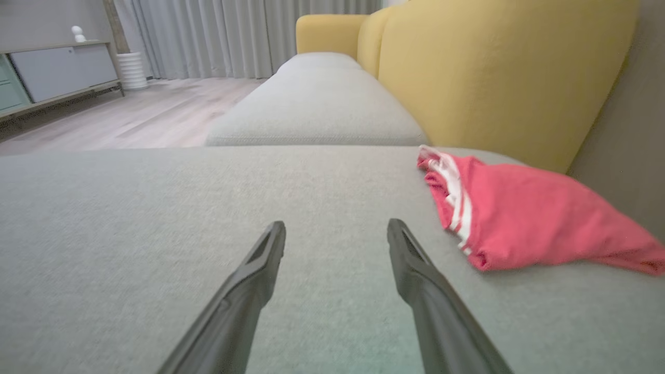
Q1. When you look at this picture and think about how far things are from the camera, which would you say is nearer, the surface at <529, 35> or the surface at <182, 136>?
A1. surface at <529, 35>

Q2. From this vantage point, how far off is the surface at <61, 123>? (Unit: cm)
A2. 180

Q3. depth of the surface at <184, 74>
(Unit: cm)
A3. 334

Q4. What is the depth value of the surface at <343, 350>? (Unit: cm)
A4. 16

